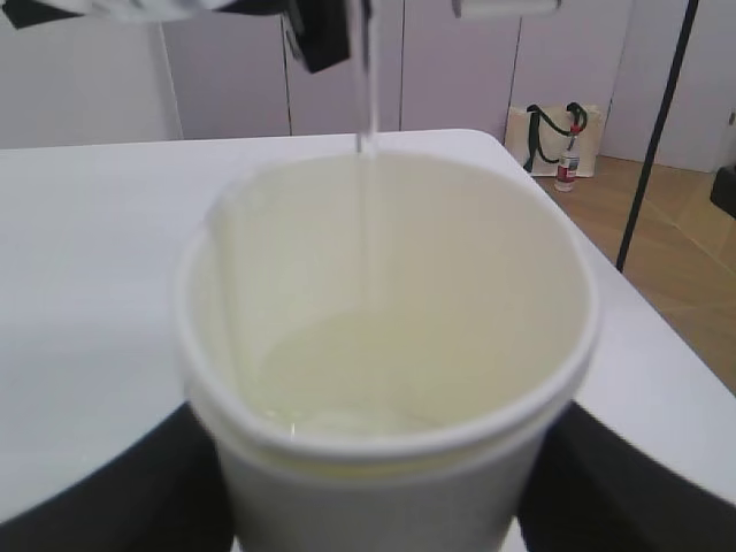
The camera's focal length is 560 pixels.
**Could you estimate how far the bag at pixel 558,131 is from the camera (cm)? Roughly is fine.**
217cm.

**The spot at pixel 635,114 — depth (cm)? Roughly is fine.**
222cm.

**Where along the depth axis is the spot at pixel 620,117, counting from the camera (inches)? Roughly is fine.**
88in.

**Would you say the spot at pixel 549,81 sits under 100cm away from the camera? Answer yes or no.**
No.

